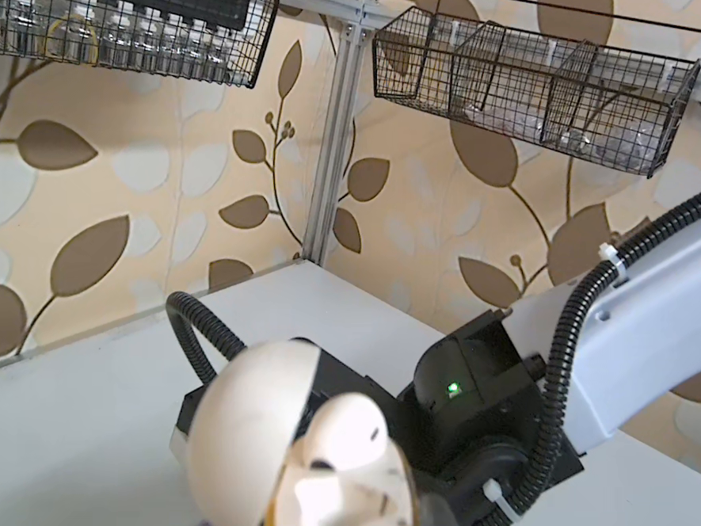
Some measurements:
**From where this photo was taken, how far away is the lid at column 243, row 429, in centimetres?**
The depth is 8 centimetres.

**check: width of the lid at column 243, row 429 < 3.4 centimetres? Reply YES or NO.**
YES.

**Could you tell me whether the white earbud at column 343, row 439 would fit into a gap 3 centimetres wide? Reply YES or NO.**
YES.

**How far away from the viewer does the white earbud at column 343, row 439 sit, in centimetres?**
It's roughly 8 centimetres from the lens.

